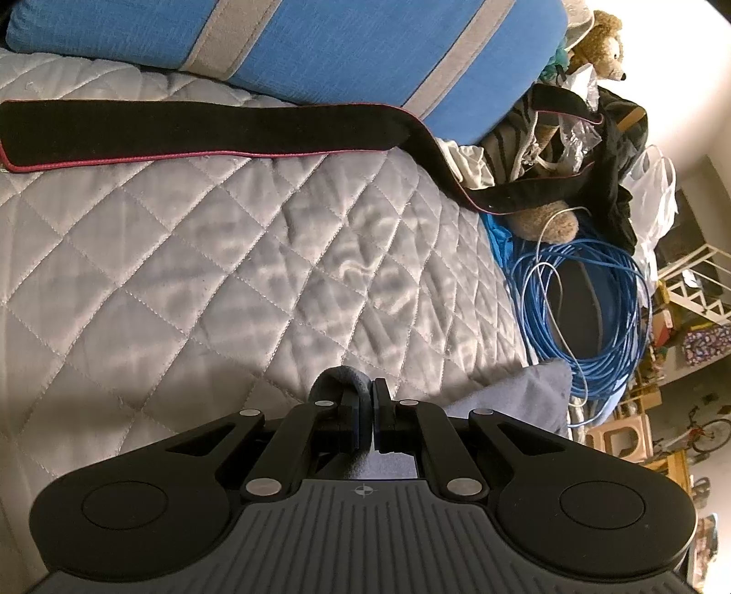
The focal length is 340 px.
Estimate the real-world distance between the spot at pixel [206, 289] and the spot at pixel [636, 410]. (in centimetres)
I'd say 341.2 cm.
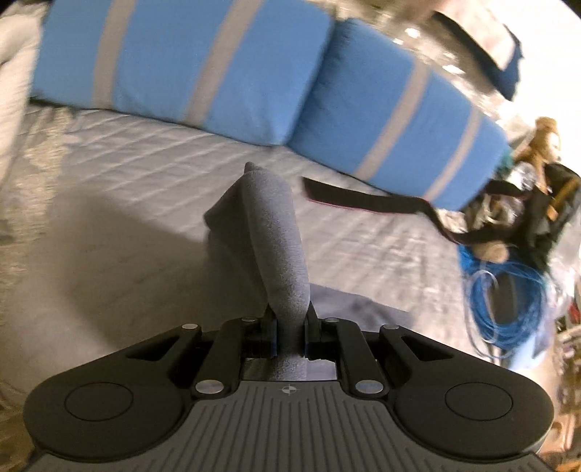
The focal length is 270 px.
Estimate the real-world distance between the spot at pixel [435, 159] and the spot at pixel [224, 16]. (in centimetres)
I'd say 55.6 cm.
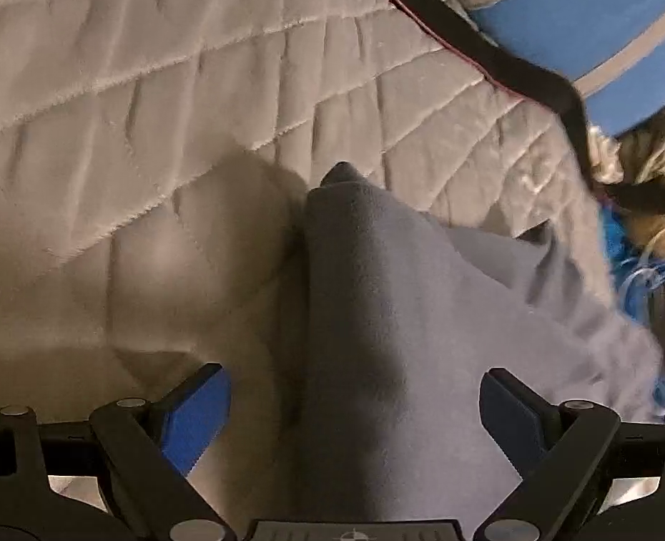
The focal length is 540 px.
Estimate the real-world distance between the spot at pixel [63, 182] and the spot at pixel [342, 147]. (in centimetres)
I'd say 14.7 cm.
